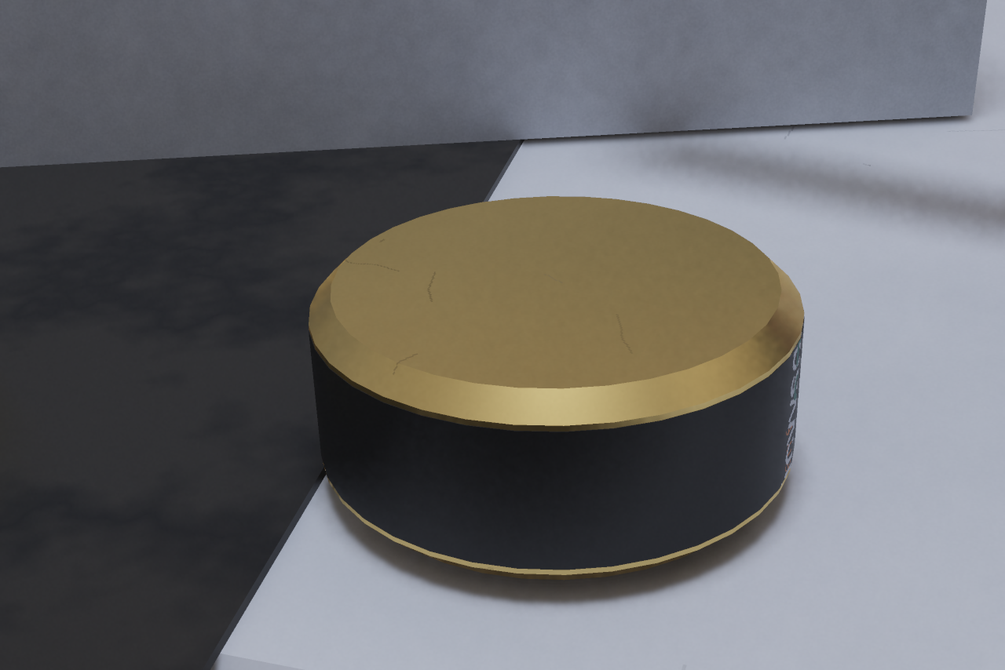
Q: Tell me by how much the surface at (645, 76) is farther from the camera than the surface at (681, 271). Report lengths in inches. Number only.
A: 6
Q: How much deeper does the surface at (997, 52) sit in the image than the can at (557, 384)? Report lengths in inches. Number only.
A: 11
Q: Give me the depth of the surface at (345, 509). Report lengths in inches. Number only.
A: 10
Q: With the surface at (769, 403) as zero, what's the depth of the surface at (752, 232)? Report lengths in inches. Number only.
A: 5
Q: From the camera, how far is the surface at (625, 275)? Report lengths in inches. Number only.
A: 10
